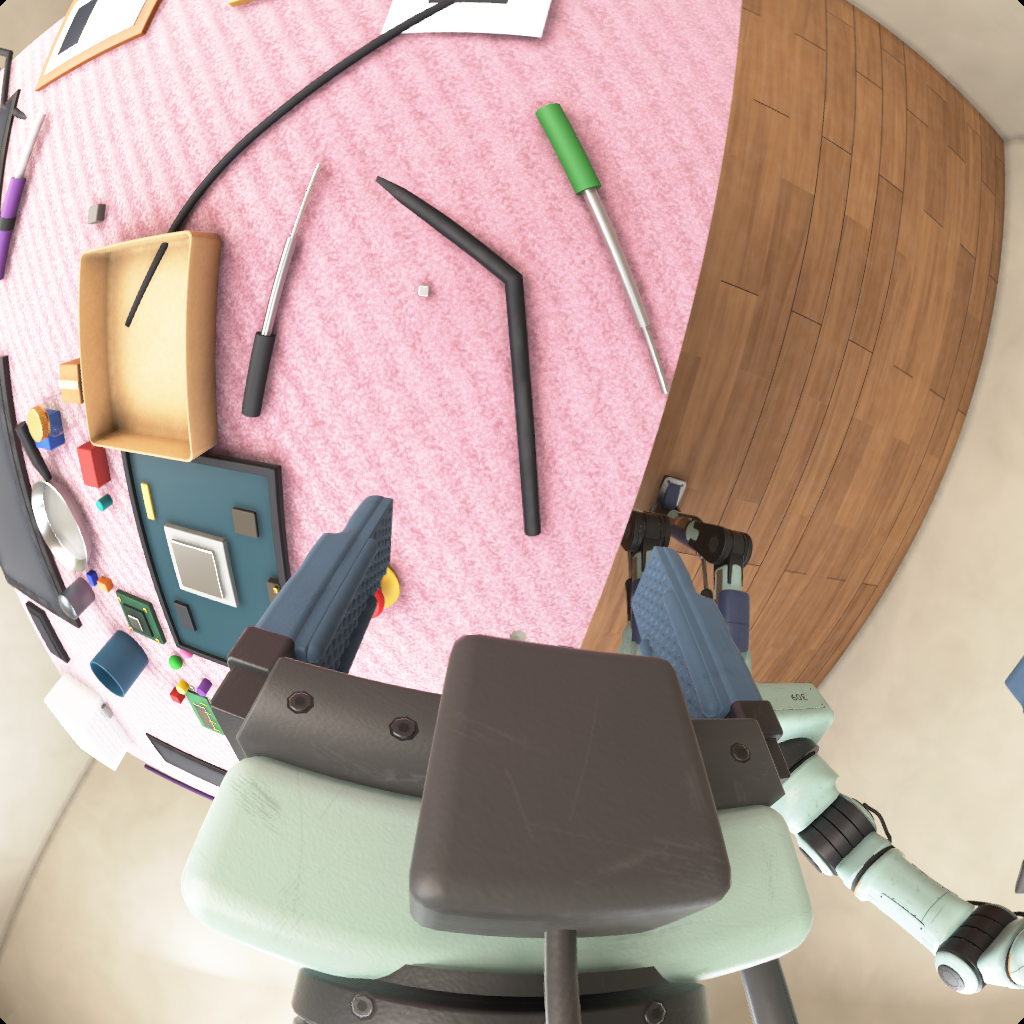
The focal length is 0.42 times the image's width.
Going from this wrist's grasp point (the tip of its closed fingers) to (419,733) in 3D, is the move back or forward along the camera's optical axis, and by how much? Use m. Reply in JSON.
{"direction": "back", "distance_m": 0.096}

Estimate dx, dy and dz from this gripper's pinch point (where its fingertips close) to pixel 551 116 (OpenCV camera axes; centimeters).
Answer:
(2.7, -31.5, 7.4)

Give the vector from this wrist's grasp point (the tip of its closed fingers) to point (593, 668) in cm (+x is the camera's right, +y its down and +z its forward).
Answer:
(0.7, 0.4, -10.5)

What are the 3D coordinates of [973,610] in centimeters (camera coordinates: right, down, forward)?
(168.1, 35.9, 90.2)

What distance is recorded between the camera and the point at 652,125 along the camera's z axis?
0.790 feet

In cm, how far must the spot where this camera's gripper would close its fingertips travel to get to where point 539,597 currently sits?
31.0

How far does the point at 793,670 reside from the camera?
1.612 m

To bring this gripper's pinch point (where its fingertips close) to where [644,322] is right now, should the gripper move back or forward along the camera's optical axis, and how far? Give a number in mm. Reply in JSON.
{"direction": "forward", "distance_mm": 154}

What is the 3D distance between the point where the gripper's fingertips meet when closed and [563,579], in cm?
29.7

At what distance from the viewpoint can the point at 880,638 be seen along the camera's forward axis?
4.474 feet

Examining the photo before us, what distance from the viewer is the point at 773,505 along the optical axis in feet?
4.057

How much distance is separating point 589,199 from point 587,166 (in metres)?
0.028

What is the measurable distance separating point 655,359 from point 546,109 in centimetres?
22.6

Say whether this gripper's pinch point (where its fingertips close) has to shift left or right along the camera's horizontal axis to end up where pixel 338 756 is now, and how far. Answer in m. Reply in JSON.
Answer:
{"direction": "left", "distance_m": 0.029}

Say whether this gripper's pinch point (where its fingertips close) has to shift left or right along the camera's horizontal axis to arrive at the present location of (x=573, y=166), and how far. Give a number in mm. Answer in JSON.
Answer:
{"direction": "right", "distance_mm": 43}

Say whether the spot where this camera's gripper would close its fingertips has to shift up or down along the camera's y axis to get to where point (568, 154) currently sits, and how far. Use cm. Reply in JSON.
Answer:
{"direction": "up", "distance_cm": 28.5}

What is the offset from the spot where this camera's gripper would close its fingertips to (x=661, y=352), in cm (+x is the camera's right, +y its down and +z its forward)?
(12.3, -15.0, 17.7)

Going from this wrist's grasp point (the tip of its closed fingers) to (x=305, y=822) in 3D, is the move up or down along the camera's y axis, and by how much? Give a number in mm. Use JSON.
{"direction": "down", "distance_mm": 26}

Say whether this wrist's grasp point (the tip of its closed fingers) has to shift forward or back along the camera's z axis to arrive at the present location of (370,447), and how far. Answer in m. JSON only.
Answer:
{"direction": "forward", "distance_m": 0.226}
